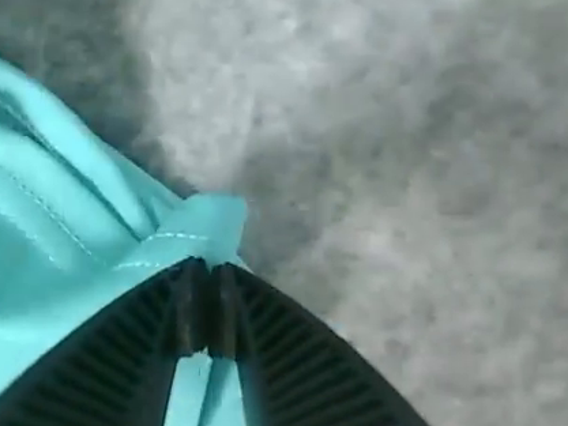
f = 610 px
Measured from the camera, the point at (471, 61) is 5.1 in away.
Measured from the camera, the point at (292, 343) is 4.2 in away.
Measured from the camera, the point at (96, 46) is 5.1 in away.
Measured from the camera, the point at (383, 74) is 5.2 in away.
